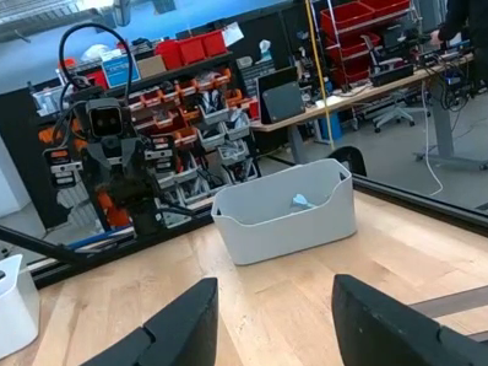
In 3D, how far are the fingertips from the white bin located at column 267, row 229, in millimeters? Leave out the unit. 415
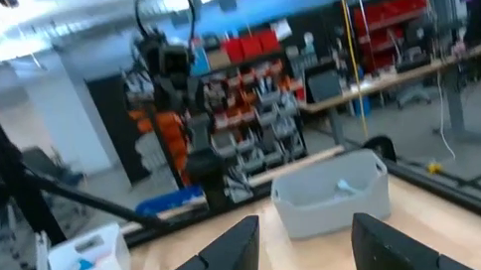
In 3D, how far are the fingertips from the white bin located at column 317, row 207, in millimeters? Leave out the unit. 416
